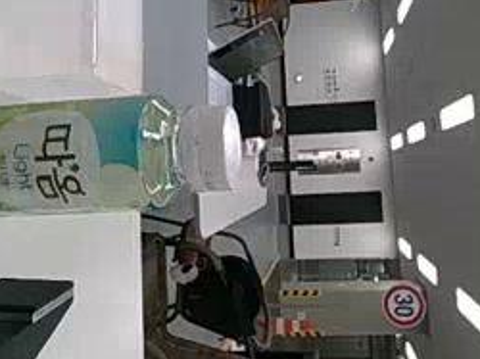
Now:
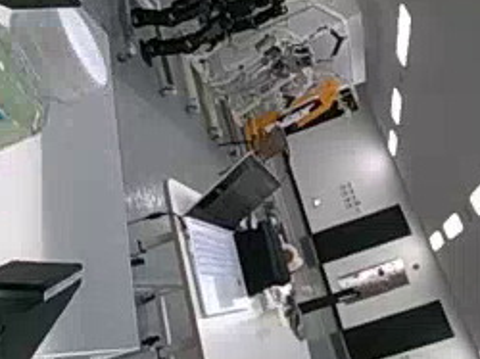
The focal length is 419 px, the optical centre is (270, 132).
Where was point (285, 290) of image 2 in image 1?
[260, 145]
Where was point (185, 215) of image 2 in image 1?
[200, 59]
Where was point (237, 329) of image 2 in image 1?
hidden
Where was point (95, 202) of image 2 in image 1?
[182, 32]
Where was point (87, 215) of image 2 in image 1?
[176, 41]
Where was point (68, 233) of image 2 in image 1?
[160, 50]
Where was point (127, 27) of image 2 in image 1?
out of view
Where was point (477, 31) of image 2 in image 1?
out of view
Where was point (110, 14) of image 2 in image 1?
out of view
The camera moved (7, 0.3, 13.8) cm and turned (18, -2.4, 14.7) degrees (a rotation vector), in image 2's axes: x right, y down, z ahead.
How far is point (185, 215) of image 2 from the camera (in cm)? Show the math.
Match in image 1: (200, 59)
Lens distortion: small
Corrected for the turn = (200, 59) rotated by (-18, 2.4, -14.7) degrees = (219, 208)
Disparity in x = 219 - 185 = 34 px
Pixels from centre = 219 - 270 = -51 px
Depth = (focal length · move right - pixels from centre · move ahead) / disparity = (419 · 7 - (-51) · 13.8) / 34 = (2933 - (-703.8)) / 34 = 3636.8 / 34 = 107.0 cm
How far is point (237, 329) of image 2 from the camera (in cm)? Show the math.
Match in image 1: hidden, so can't triangulate
Depth by eye ≈ 112.0 cm
